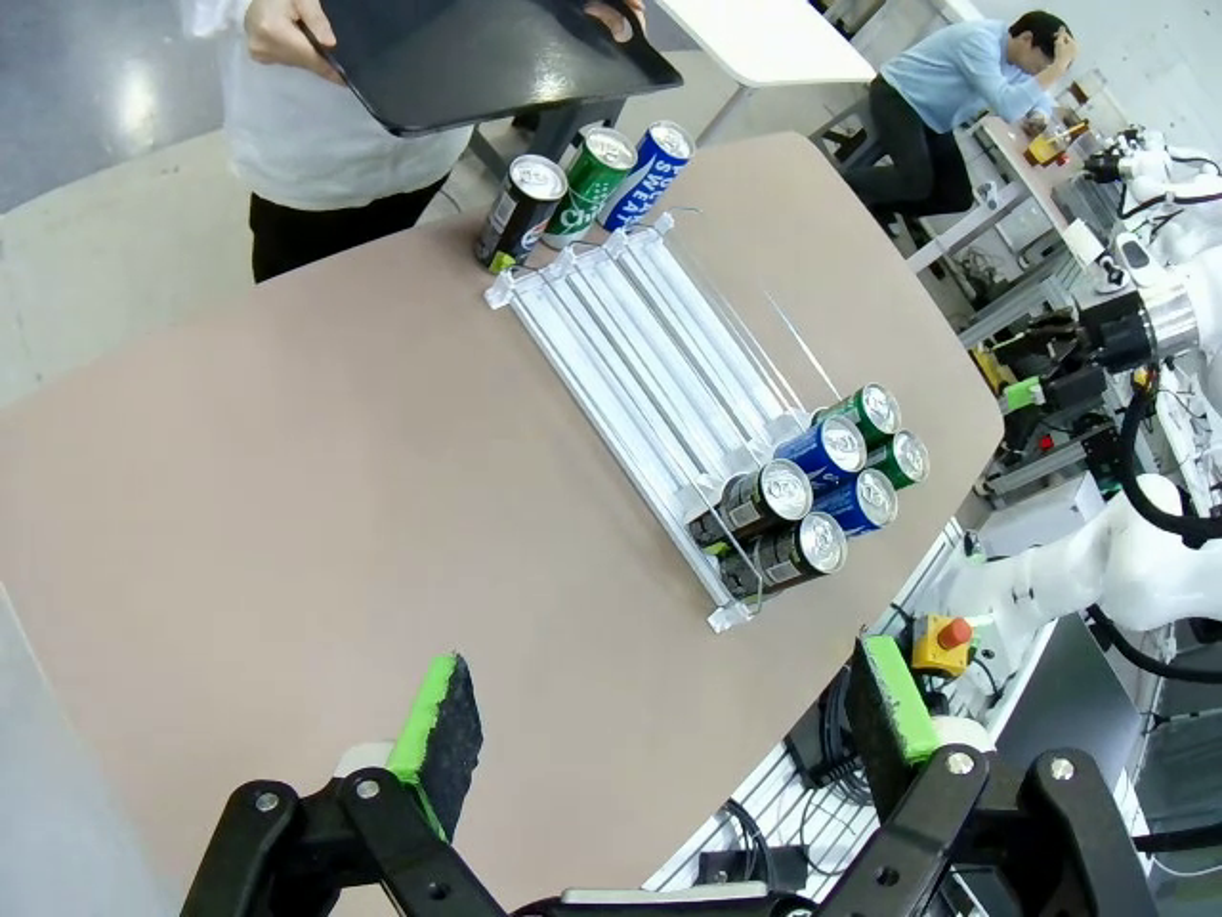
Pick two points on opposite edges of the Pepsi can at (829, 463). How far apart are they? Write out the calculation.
Physical size ~ 5.7 cm
Edges: (807, 429), (844, 484)
Size in pixels = sqrt((844 - 807)**2 + (484 - 429)**2) = 66 px
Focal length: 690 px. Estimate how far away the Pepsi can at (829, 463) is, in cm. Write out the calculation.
Depth = focal length * physical size / size in pixels = 690 * 5.7 / 66 = 59.6 cm
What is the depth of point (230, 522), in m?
0.455
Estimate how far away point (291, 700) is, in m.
0.435
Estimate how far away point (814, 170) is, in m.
0.985
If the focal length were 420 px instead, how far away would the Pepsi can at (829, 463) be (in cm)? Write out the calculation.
Depth = focal length * physical size / size in pixels = 420 * 5.7 / 66 = 36.3 cm
